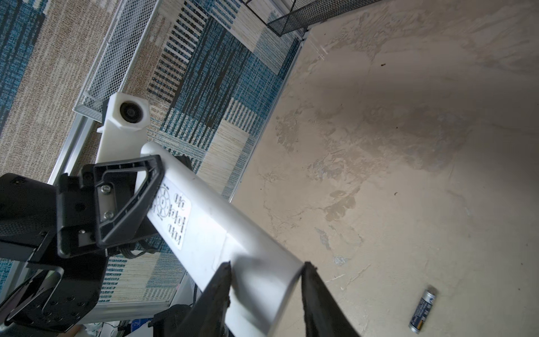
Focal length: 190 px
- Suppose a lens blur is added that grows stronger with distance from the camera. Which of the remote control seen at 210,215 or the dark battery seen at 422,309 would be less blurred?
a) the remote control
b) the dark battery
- a
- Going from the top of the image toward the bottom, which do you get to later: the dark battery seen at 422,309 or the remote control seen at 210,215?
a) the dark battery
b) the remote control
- a
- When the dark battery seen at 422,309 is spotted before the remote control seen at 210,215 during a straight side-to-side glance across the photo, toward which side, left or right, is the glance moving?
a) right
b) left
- b
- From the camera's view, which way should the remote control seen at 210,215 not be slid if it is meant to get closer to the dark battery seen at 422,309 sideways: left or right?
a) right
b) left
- b
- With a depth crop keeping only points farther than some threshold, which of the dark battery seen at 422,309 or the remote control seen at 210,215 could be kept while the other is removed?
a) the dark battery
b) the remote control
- a
